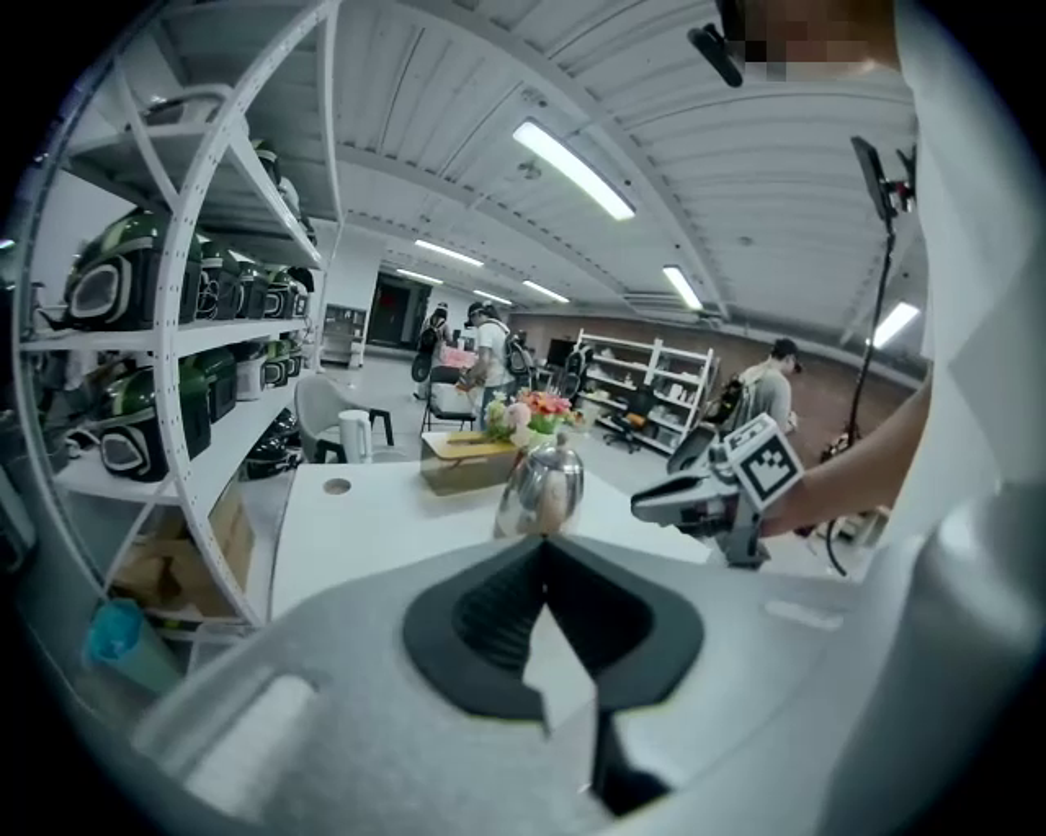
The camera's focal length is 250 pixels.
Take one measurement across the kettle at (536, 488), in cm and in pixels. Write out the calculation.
Physical size ≈ 13.5 cm
Edge pixels: (508, 477), (579, 505)
Apparent size = √((579 − 508)² + (505 − 477)²) = 76 px
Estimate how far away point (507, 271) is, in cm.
470.0
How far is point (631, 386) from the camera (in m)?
4.574
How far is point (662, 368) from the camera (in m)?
4.368
